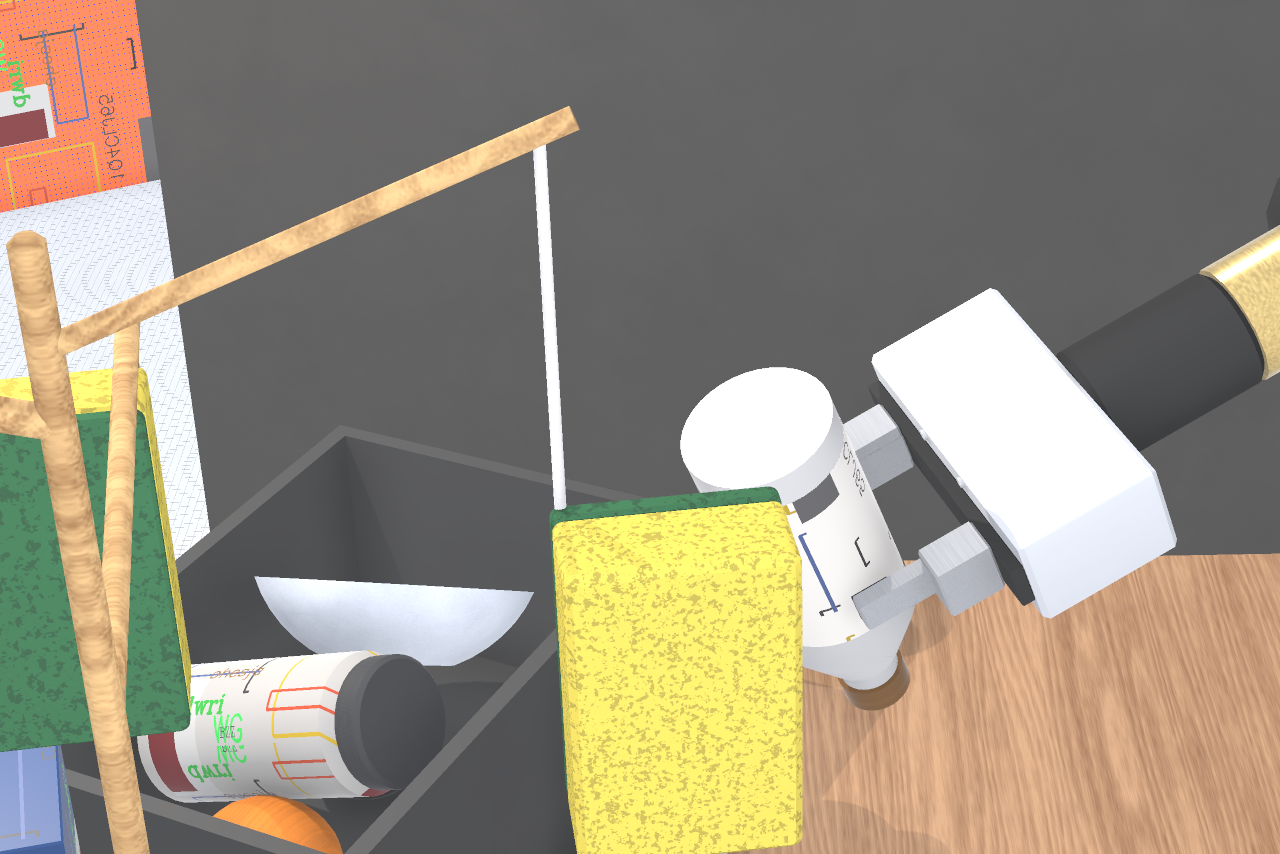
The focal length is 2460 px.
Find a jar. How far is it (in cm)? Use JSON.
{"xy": [300, 729], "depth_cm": 105.7}
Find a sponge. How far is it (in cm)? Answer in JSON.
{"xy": [680, 672], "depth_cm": 57.3}
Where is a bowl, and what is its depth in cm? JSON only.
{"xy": [393, 617], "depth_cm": 111.0}
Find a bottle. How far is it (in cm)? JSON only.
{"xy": [823, 513], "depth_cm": 97.0}
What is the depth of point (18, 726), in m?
0.763
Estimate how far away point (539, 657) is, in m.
1.081
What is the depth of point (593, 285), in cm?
157.5
